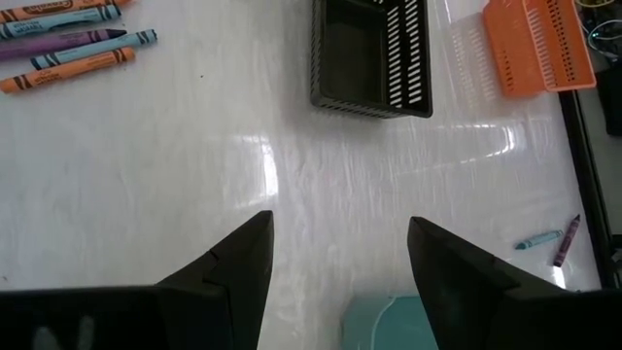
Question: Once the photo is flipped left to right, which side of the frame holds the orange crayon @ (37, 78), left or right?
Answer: Right.

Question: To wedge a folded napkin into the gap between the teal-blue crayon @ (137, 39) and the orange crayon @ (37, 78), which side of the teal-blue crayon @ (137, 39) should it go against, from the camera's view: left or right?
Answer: Left.

